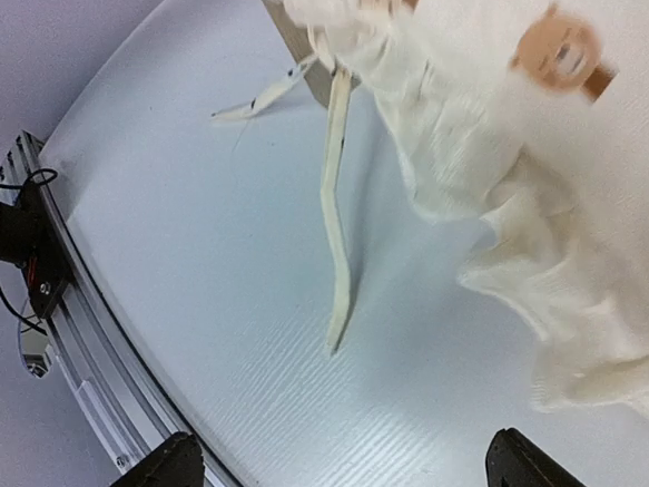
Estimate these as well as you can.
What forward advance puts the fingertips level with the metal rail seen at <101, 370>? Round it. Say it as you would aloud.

sixteen centimetres

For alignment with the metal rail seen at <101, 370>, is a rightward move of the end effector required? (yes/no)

no

